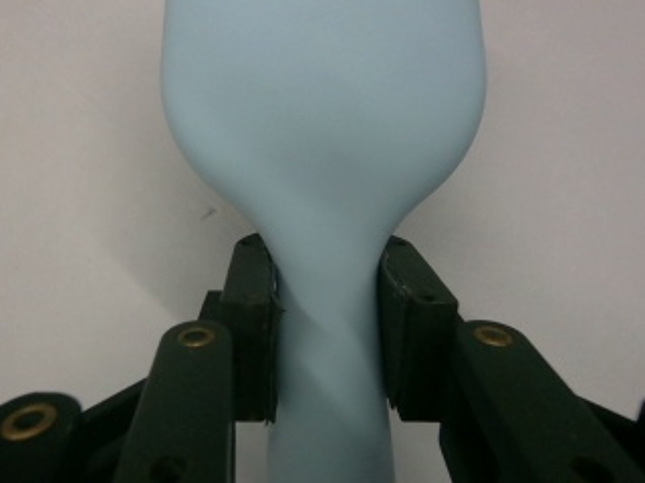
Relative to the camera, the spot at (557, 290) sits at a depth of 145mm.
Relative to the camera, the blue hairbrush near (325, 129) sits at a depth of 78mm.
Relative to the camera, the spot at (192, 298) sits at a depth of 132mm.
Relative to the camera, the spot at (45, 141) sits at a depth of 145mm.
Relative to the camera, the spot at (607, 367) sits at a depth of 138mm.
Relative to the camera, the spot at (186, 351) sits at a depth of 64mm.
